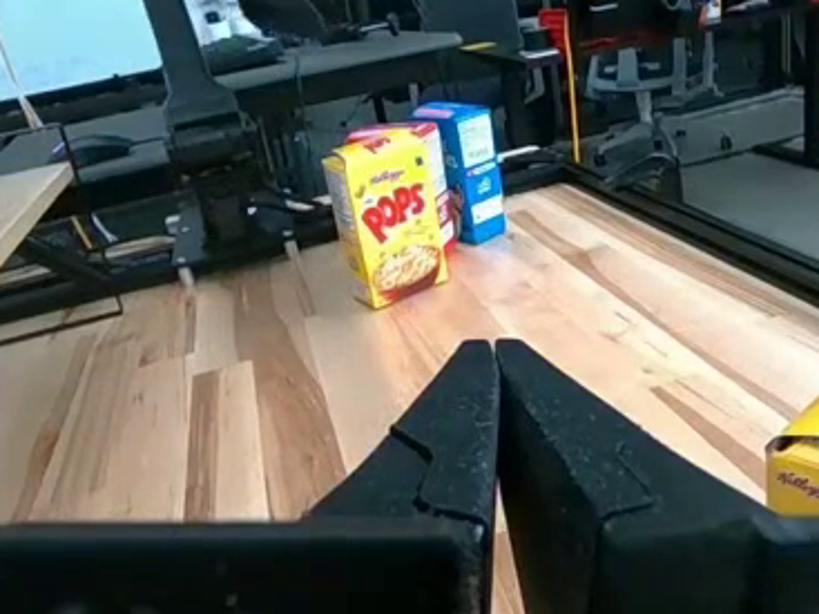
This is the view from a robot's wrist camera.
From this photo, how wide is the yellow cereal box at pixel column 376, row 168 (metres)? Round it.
I'd estimate 0.08 m.
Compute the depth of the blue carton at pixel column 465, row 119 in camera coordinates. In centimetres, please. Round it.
I'd say 65 cm.
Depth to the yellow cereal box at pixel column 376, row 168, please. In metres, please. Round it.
About 0.57 m from the camera.
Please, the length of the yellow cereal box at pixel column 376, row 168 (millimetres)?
132 mm end to end.
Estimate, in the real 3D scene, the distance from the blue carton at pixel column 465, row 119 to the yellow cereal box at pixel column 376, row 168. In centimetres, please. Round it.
Around 12 cm.
